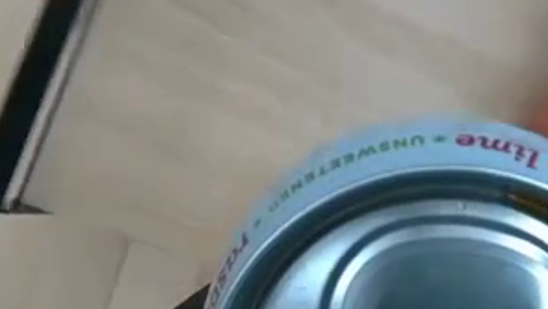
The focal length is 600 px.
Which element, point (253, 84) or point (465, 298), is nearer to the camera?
point (465, 298)

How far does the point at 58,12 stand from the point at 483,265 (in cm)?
18.4

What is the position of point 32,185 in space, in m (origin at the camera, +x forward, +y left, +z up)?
(0.238, 0.087, -0.012)

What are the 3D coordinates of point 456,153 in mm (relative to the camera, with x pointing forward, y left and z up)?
(71, -22, 0)

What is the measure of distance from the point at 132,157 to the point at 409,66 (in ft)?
0.381

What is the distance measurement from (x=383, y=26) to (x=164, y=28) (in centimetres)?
8.7

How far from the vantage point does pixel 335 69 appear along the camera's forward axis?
24.7 cm

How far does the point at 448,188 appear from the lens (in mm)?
69

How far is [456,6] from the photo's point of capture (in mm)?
253

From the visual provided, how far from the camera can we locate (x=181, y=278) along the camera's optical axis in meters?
0.384

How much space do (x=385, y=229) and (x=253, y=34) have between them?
187mm

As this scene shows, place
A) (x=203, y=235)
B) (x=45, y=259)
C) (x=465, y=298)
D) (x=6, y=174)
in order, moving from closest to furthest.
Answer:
(x=465, y=298) → (x=6, y=174) → (x=203, y=235) → (x=45, y=259)

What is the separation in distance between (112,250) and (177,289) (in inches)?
1.81

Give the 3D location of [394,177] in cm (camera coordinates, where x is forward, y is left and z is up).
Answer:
(6.9, -1.4, -0.3)

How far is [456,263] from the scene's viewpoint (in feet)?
0.225

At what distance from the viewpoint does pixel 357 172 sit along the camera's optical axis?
7.1cm

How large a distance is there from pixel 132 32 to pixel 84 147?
4.7 cm

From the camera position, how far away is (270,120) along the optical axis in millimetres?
245

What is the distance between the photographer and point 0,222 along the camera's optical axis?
388 millimetres

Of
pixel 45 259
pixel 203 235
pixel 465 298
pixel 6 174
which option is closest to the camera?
pixel 465 298

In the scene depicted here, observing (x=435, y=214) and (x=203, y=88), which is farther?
(x=203, y=88)

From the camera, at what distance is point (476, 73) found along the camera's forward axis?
251 millimetres

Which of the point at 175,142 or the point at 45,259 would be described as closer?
the point at 175,142
